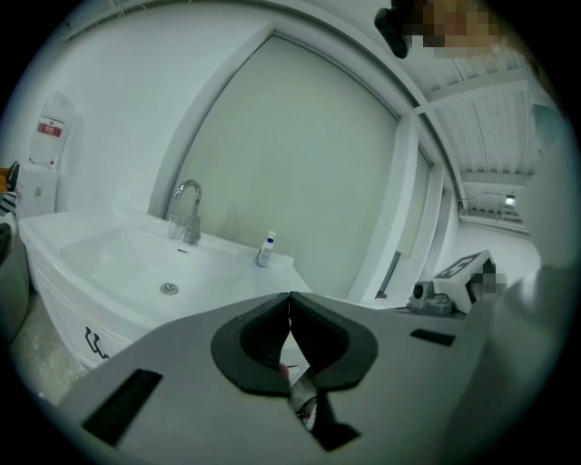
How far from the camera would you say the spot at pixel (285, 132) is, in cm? about 75.6 cm
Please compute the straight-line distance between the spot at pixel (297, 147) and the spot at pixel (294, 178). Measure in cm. about 20.7 cm
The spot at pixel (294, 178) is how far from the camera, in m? about 0.827 m
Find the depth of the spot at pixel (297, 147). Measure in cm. about 79.7 cm
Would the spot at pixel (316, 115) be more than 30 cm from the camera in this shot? yes
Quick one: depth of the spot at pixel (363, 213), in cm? about 105.3 cm
